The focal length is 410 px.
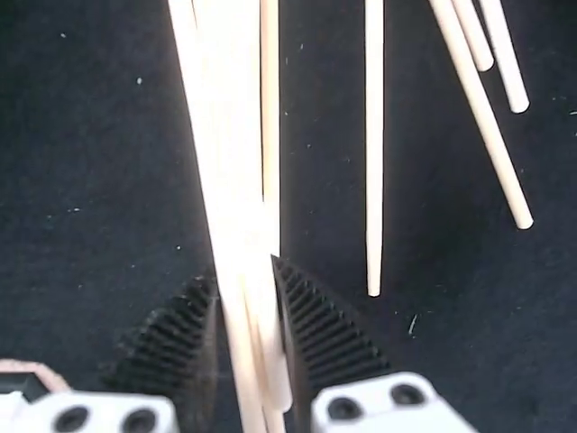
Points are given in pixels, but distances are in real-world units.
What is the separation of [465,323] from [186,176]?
13.7 centimetres

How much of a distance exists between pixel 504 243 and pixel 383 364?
114mm

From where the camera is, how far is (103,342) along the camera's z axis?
0.16 metres

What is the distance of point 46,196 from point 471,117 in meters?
0.15

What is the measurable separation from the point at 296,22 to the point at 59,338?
14.1 cm

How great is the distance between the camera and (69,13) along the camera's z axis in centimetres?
12.2

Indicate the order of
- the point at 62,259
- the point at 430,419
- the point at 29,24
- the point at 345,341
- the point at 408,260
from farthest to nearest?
the point at 408,260, the point at 62,259, the point at 29,24, the point at 345,341, the point at 430,419

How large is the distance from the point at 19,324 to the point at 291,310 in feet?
0.35

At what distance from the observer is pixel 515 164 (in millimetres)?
163

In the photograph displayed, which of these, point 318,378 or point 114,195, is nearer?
point 318,378

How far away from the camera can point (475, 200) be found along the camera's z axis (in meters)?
0.17

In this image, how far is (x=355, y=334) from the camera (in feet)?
0.32

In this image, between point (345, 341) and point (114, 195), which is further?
point (114, 195)

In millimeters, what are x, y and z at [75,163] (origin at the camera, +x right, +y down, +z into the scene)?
(-68, -16, 135)

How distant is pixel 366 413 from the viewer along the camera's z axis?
73 mm

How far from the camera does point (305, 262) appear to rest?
0.525 ft

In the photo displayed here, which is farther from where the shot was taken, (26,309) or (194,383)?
(26,309)

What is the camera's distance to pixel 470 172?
0.16 metres

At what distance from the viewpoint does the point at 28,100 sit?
0.416ft

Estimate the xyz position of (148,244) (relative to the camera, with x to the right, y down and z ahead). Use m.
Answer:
(-0.049, 0.012, 0.148)

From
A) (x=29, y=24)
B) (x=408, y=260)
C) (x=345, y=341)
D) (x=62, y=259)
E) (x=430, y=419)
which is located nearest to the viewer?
(x=430, y=419)

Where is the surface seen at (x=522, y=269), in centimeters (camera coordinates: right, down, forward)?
(10.5, 2.5, 18.0)

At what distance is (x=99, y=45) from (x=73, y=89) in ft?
0.05
